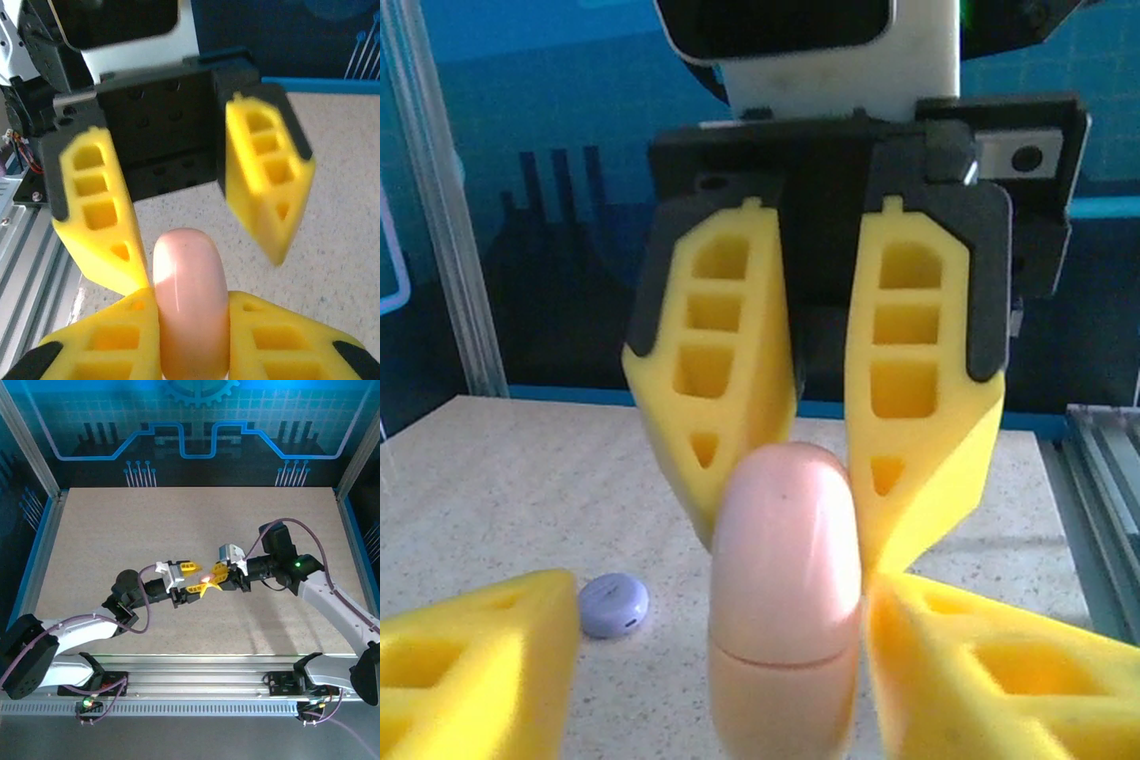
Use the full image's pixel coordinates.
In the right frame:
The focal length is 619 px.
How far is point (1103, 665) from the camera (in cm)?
6.3
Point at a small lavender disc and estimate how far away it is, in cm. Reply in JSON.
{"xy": [613, 602], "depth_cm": 41.1}
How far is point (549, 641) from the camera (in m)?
0.078
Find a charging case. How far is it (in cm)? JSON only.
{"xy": [784, 587], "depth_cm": 7.5}
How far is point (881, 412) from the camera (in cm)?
10.7
